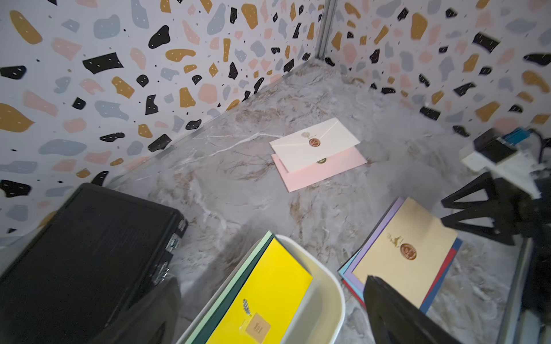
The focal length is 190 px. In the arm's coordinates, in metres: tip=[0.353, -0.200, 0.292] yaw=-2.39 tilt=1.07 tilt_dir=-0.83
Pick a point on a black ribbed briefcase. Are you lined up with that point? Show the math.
Black ribbed briefcase: pixel (75, 253)
Going straight down, the gripper lands at: (267, 309)
Error right in the picture ≈ -0.300 m
Error up in the picture ≈ 0.067 m
Picture right, in the arm's axes = (cos(yaw), sin(yaw)) = (cos(-2.39), sin(-2.39)) = (-0.731, -0.683)
Picture up, in the arm's axes = (-sin(yaw), cos(yaw)) = (0.683, -0.731)
Move = error right * picture right + error up * picture up = -0.300 * (-0.731, -0.683) + 0.067 * (0.683, -0.731) = (0.265, 0.156) m
Goal = tip + move = (0.353, -0.200) + (0.265, 0.156) = (0.618, -0.044) m
Distance to move = sqrt(0.265^2 + 0.156^2) = 0.308 m
Lined up (within 0.02 m)? 0.308 >= 0.02, so no
